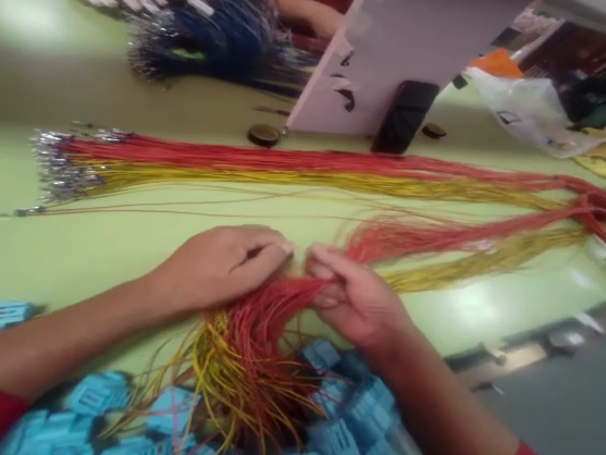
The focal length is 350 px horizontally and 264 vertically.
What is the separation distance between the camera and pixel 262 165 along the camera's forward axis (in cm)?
45.4

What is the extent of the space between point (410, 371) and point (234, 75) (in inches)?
24.10

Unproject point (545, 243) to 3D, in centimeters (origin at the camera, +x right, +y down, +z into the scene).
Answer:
(41.0, 3.3, 59.9)

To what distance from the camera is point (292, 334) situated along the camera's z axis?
0.34 m

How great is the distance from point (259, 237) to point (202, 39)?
0.54 metres

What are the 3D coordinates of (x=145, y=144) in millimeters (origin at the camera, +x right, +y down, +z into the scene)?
(-194, -136, 409)

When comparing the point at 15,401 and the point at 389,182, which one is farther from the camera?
the point at 389,182

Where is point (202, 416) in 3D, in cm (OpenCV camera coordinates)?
(-7.5, 18.1, 28.6)

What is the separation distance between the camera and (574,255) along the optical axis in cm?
62.1

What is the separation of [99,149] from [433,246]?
45.0cm

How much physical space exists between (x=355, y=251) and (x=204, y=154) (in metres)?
0.25

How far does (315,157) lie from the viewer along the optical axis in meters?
0.51

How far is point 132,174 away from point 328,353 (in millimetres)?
314

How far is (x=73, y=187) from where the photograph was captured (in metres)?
0.35

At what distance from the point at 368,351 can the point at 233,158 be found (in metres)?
0.32

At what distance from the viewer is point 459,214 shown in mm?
565

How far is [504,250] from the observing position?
0.55 m

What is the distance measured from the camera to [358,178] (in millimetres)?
514

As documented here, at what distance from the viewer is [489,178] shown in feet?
2.23
